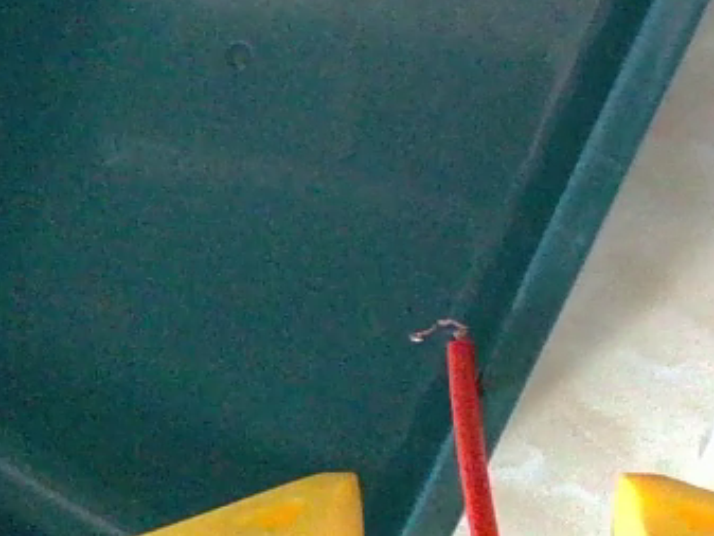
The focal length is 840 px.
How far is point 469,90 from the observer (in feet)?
0.53

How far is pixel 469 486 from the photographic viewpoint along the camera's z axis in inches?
4.03

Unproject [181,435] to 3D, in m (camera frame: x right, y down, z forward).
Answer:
(-0.037, 0.035, 0.189)

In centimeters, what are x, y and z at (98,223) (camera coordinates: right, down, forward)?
(-5.5, -1.0, 19.0)

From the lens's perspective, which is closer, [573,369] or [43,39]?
[573,369]

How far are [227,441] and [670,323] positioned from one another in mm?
95

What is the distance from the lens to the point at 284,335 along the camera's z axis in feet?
0.59

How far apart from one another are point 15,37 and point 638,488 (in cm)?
16.6

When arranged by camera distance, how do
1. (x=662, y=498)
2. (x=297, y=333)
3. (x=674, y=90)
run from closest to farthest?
(x=662, y=498)
(x=674, y=90)
(x=297, y=333)

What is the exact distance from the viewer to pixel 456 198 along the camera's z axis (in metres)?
0.16

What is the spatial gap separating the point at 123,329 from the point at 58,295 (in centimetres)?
1.7

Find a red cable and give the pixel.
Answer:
(477, 426)

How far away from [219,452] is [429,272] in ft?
0.20

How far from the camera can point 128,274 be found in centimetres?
18.9

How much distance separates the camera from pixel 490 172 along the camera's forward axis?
16.1cm

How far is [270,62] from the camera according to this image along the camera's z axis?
174 mm

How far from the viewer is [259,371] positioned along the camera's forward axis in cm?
18.2

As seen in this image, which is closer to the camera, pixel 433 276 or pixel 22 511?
pixel 433 276
